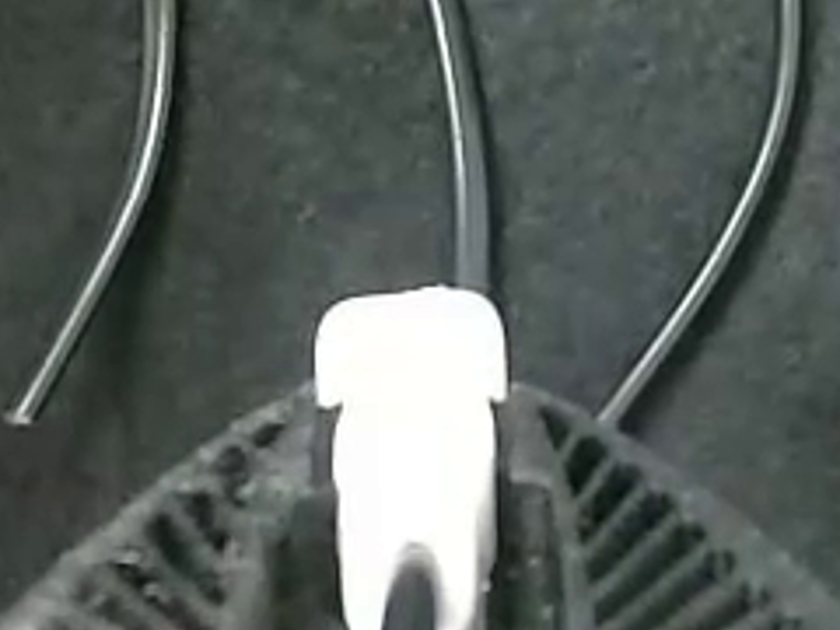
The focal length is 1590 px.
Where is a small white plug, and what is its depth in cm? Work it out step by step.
Position in the image: (414, 369)
Endpoints: (334, 470), (495, 470)
Span in pixels = 495 - 334 = 161 px
Real span ≈ 1.3 cm
Distance = focal length · real span / span in pixels = 1590 · 1.3 / 161 = 12.8 cm
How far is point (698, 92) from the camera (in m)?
0.198
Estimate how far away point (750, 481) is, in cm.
18.7
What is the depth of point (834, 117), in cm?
19.6
